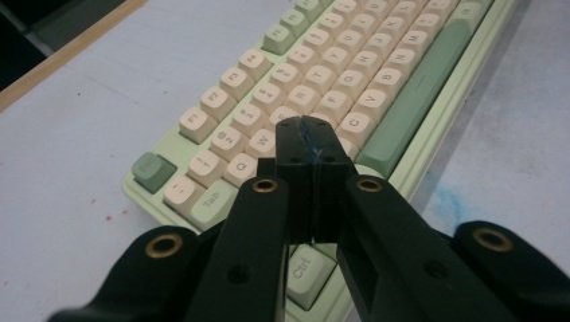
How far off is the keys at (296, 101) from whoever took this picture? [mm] Roughly 171 mm from the viewpoint.
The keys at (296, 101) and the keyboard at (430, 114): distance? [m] Around 0.074 m, point to point.
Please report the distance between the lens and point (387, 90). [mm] About 164 mm.
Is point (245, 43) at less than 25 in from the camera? Yes
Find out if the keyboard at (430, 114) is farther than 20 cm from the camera No
